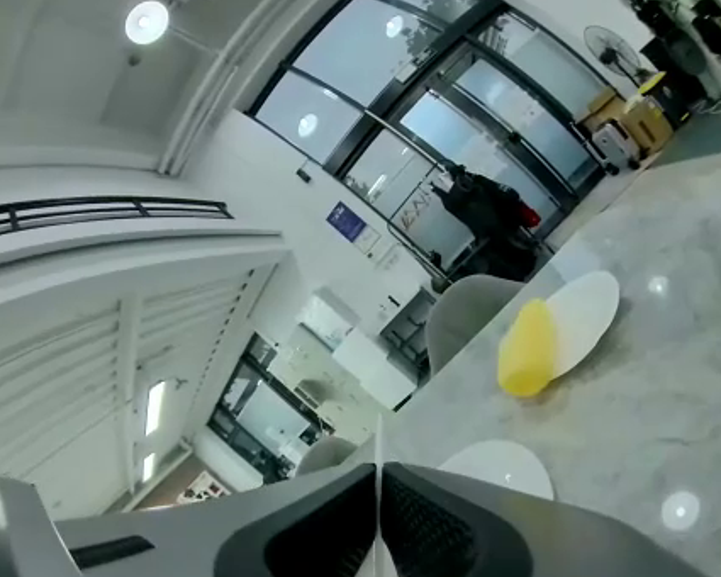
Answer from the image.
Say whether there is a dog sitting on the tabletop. No, there isn't.
Which of the surface at 491,347 or the surface at 277,258 is the shorter distance from the camera? surface at 491,347
Which of these two is further from the camera: the white plate at 504,470, the surface at 414,362? surface at 414,362
The surface at 170,226 vs the surface at 503,360, which is nearer the lens? surface at 503,360
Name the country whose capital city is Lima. Peru
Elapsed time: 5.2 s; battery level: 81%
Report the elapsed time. The elapsed time is 5.2 s.
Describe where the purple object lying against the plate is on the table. The object lying against the plate is yellow, not purple, and it is at the plate's edge on the near side of the table.
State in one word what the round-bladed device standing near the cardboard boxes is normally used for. Cooling
Are the camera and the surface at 223,436 separated by more than 2 m? yes
